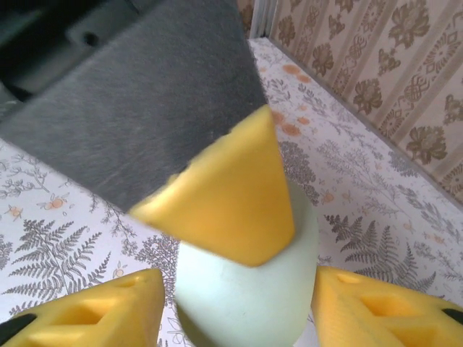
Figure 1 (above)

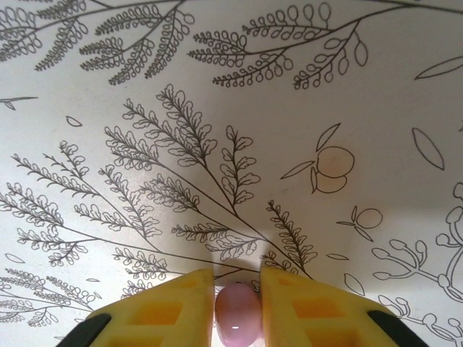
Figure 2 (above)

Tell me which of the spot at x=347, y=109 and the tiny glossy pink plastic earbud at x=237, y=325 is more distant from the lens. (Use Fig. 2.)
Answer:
The tiny glossy pink plastic earbud at x=237, y=325.
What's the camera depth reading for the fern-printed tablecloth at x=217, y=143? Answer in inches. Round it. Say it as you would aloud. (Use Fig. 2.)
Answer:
Three inches.
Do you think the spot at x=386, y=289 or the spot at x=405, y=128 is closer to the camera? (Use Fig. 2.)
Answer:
The spot at x=405, y=128.
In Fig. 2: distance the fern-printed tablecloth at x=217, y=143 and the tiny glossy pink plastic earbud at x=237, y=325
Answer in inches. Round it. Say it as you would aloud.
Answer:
Two inches.
